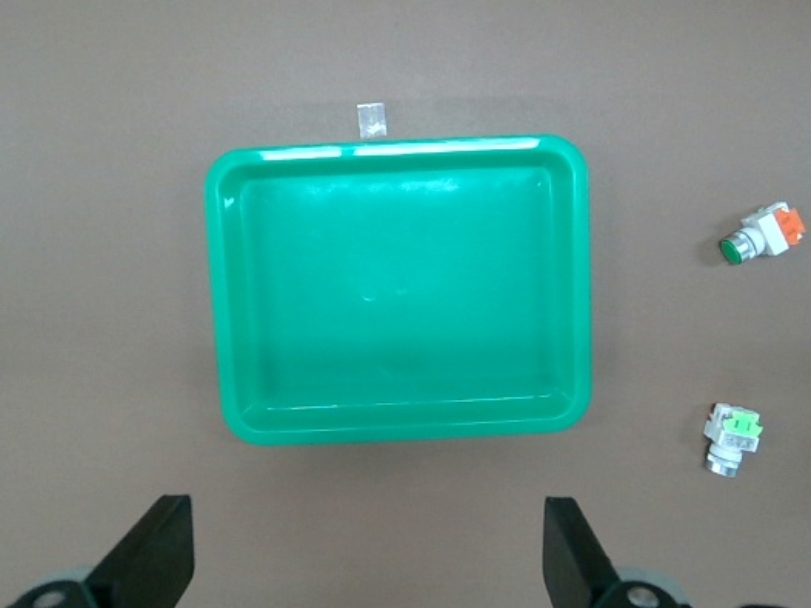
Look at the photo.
Along the camera's viewing axis, the green tray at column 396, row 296 is 0.549 meters out.
